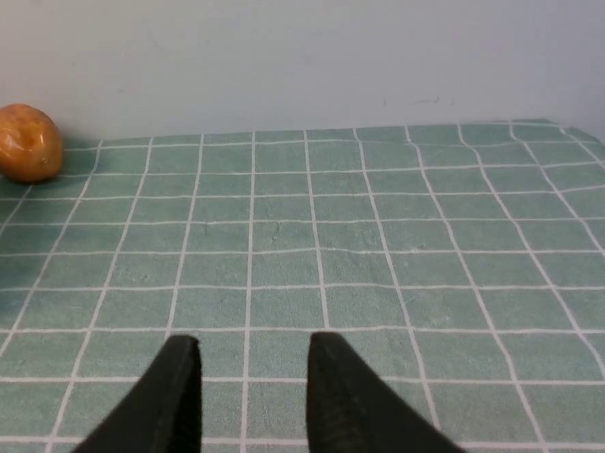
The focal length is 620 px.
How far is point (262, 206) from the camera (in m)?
0.479
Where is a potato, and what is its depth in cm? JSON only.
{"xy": [20, 141], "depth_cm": 51.0}
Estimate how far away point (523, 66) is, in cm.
52.8
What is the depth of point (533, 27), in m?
0.510
